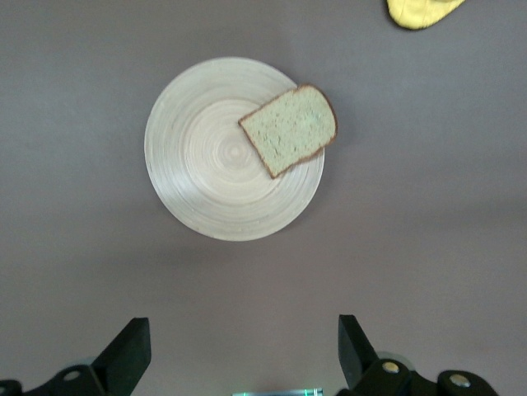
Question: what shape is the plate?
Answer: the plate is round.

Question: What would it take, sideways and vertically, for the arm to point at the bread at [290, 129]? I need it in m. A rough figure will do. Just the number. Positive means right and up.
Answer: 0.05, 0.15

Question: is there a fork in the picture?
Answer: no, there's no fork in view.

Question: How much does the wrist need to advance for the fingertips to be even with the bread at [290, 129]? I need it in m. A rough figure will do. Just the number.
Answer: 0.36

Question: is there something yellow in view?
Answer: yes, there's a yellow object partly visible at the top edge.

